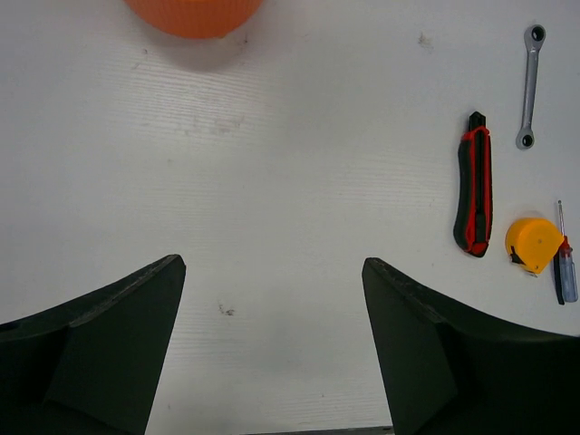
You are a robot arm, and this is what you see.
Bucketing x into two bins where bin 0 is the left half, which does the part of the orange tub @ (188,18) fall in, column 1 or column 0? Answer: Column 0.
After a horizontal flip of this frame, like a selfie preview, where would the orange tub @ (188,18) appear: left or right? Answer: Right.
